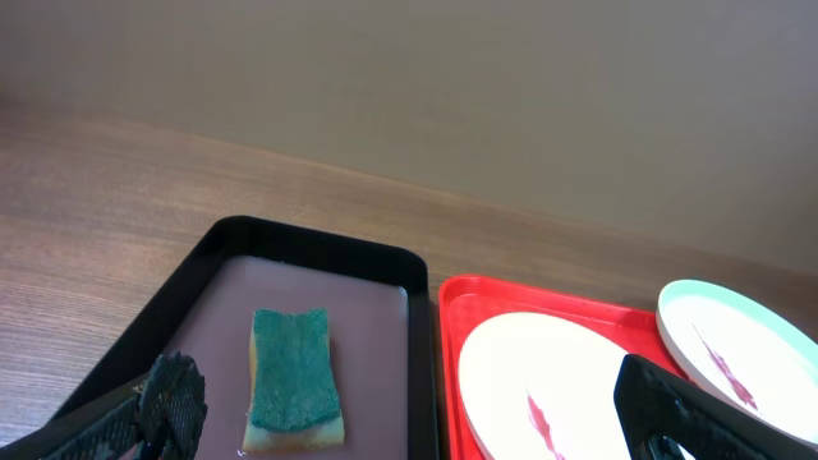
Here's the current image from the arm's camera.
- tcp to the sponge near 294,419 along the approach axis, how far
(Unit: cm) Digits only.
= 8.5
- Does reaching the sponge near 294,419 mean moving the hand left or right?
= left
